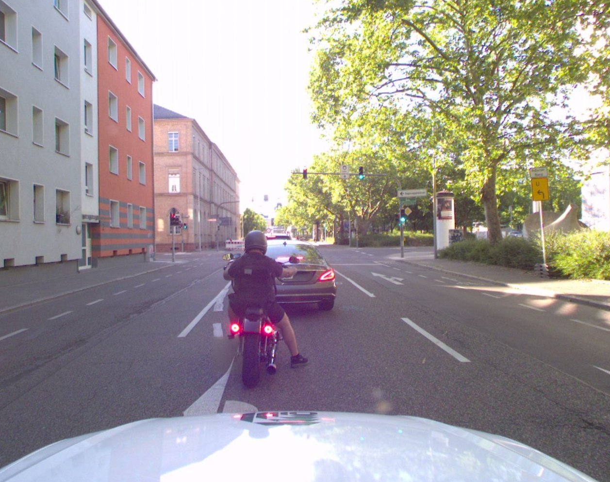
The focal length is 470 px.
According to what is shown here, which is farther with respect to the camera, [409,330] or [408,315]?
[408,315]

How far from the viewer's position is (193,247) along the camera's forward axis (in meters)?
47.8

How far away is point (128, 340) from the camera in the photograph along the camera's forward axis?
23.1 feet

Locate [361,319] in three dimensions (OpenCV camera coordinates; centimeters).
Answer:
(96, 138, 851)

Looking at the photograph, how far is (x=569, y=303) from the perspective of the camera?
1092cm

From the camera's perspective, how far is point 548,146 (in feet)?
64.5

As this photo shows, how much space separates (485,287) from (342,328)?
7.26m

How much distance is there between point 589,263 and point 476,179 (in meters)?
8.99

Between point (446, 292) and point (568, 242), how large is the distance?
5.72 metres

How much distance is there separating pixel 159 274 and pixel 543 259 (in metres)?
14.8

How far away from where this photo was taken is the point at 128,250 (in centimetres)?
2568

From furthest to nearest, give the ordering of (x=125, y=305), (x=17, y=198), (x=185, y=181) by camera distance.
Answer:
(x=185, y=181), (x=17, y=198), (x=125, y=305)

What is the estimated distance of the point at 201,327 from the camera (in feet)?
26.0

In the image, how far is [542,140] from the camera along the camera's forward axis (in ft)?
69.5

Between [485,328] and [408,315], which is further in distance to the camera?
[408,315]

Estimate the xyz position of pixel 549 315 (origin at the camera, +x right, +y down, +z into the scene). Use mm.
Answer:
(4525, 1367, 9196)

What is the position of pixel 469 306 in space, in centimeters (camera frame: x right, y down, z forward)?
(343, 134, 1024)

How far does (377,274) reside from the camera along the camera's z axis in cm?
1813

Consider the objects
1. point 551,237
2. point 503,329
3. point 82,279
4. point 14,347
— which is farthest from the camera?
point 82,279

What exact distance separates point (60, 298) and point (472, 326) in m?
10.7

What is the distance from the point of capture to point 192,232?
4788 centimetres

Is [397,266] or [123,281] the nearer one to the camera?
[123,281]

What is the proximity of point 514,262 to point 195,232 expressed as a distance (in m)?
37.6
